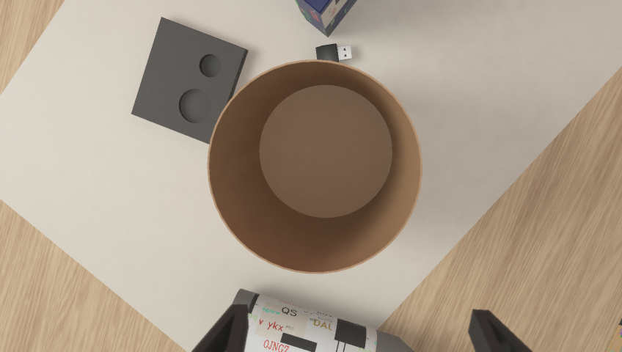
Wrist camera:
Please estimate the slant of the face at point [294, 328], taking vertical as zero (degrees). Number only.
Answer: 39
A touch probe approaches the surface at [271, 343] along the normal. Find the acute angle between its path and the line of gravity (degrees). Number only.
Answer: 21
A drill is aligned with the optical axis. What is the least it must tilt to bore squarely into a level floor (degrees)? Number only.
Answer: 9
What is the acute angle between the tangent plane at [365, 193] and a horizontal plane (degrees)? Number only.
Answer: 0
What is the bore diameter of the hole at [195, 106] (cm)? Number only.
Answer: 3.1
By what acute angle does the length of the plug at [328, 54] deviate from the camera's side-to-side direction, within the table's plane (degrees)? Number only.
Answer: 8
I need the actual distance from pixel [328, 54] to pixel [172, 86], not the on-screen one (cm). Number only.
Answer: 14.5
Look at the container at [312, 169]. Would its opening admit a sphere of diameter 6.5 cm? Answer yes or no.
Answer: yes
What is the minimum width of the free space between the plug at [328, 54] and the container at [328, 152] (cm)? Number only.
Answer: 1.5
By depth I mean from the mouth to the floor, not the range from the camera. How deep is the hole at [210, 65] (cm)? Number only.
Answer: 0.7
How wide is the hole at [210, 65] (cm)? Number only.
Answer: 2.0
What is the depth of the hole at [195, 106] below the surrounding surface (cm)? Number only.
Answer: 0.4
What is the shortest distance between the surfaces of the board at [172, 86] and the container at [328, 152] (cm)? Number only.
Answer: 3.6
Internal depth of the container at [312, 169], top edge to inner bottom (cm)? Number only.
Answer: 13.1
